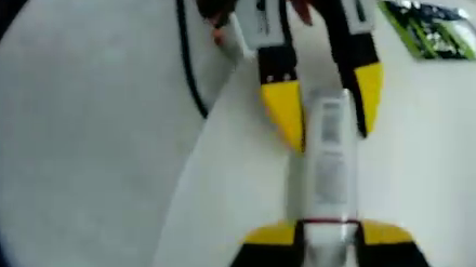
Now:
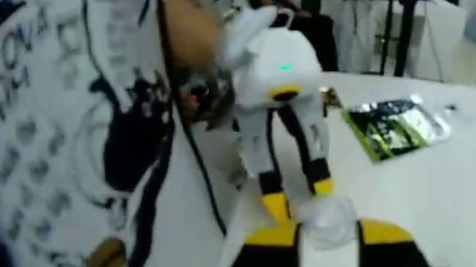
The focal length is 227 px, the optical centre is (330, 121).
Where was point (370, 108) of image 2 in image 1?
[412, 6]
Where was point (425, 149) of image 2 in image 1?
[472, 64]
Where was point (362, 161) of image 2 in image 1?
[402, 55]
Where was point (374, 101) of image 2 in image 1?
[417, 1]
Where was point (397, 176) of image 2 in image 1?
[442, 82]
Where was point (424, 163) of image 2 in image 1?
[470, 78]
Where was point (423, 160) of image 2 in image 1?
[469, 74]
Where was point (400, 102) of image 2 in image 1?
[447, 9]
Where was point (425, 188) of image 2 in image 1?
[474, 106]
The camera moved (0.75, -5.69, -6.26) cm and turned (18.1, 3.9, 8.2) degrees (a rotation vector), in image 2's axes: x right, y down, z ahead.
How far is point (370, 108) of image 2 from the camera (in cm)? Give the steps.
In image 1: (412, 6)
Lens distortion: too large to triangulate
Depth by eye ≈ 37.4 cm
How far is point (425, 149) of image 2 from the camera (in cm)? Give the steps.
In image 1: (472, 64)
Lens distortion: too large to triangulate
Depth by eye ≈ 30.8 cm
